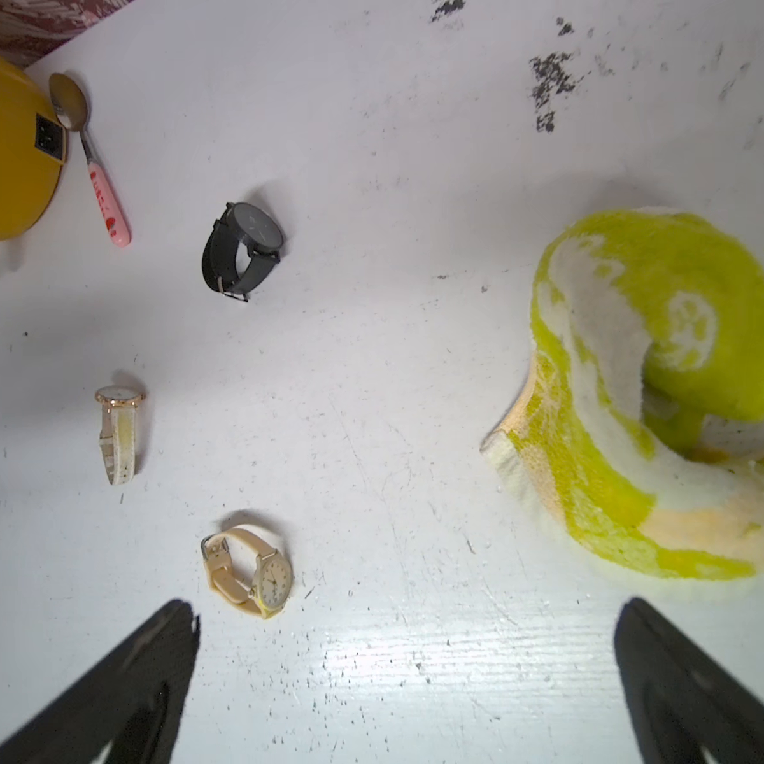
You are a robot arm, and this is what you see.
Input: Kindly provide the distance between the beige watch at 263,598 and the pink-handled spoon at 72,107. Report lengths in inches. Reply in plain English.
Output: The distance of the beige watch at 263,598 from the pink-handled spoon at 72,107 is about 17.3 inches.
Input: What's the end-to-end length of the beige watch at 263,598, in inches? Reply in plain English.
Output: Lengthwise, the beige watch at 263,598 comes in at around 3.0 inches.
Input: How far away does the pink-handled spoon sit from the point where this was shot, in inches? Reply in plain English.
Output: The camera is separated from the pink-handled spoon by 15.5 inches.
Input: Tell me the distance between the cloth at 661,338 and the black watch at 246,226. Report lengths in inches. Reply in plain English.
Output: A string stretched from the cloth at 661,338 to the black watch at 246,226 would measure 10.3 inches.
